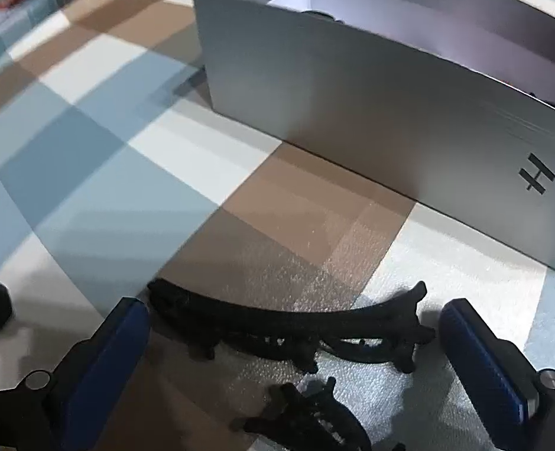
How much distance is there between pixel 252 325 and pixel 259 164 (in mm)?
71

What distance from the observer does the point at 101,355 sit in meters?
0.079

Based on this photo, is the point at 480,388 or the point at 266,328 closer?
the point at 480,388

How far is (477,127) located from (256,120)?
9.5cm

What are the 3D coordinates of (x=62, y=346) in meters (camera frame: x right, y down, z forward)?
(-0.079, 0.046, 0.112)

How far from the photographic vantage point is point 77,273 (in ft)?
0.421

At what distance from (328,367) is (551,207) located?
0.093 meters

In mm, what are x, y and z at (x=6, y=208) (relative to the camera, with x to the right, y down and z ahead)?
(-137, -6, 147)

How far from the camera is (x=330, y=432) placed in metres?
0.094

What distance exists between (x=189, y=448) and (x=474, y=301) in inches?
4.24

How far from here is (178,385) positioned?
0.349ft

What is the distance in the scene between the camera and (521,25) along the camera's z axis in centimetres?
13.0

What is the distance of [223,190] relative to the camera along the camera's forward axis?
0.147 meters

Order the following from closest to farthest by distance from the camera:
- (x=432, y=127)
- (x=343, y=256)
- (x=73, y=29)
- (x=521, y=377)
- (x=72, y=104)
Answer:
(x=521, y=377) → (x=432, y=127) → (x=343, y=256) → (x=72, y=104) → (x=73, y=29)

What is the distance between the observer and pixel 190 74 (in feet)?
0.627

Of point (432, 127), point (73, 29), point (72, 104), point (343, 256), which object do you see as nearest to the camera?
point (432, 127)

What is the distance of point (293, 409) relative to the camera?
0.097 metres

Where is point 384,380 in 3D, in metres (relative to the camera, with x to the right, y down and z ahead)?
(0.033, 0.050, 0.104)

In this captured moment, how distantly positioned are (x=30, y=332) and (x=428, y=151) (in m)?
0.164

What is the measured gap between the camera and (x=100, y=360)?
7.8 cm

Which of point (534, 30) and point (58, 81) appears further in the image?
point (58, 81)

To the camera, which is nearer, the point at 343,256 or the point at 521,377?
the point at 521,377

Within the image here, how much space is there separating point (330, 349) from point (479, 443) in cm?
6.1
